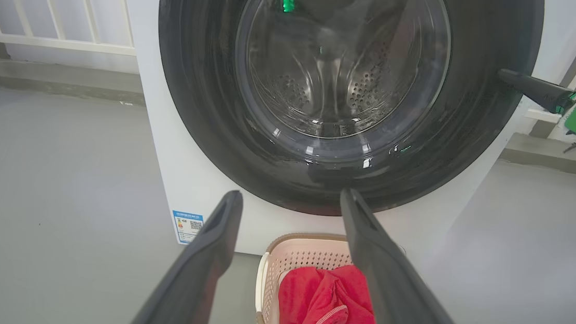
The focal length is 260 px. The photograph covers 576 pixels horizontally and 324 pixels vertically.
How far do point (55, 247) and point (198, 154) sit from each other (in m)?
0.47

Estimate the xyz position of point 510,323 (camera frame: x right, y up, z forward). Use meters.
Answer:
(0.501, -0.364, 0.543)

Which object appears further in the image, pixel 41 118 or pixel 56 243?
pixel 41 118

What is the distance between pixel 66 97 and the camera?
1.20 m

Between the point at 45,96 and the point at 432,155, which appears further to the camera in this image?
the point at 45,96

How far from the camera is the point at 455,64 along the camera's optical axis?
1.048ft

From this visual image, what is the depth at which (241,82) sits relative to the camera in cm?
39.1

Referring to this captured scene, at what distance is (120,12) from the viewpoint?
3.358 ft

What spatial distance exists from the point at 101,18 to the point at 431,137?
1.36 m

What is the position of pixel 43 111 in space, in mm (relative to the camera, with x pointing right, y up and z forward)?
(-1084, 222, 1078)

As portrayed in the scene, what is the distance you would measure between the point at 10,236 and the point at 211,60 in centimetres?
70.8

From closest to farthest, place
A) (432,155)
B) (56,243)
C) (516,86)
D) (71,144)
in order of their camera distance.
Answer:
(516,86)
(432,155)
(56,243)
(71,144)

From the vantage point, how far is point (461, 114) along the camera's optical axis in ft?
1.13

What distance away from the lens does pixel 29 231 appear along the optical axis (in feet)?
2.02

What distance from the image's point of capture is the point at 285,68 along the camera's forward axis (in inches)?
15.19

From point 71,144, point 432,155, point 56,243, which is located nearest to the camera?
point 432,155

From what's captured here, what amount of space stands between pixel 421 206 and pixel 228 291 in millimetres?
433

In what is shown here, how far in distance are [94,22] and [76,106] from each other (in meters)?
0.39

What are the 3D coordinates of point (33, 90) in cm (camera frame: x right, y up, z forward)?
(-123.0, 34.4, 116.8)

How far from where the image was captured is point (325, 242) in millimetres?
527

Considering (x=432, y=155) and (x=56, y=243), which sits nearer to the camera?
(x=432, y=155)

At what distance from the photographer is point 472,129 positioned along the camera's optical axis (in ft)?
1.14

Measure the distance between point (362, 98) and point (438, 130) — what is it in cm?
12.2
